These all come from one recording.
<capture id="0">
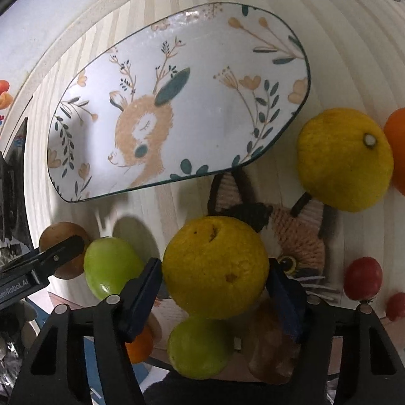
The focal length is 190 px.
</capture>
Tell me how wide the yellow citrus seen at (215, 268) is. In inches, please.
~2.3 inches
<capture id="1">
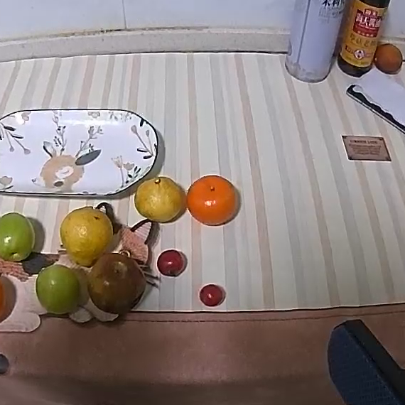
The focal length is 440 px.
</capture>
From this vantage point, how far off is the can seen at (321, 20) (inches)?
~23.6 inches
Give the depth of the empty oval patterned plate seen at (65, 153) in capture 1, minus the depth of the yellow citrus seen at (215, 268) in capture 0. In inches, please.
21.3 inches
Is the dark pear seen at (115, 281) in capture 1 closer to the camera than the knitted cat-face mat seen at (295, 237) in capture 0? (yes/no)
No
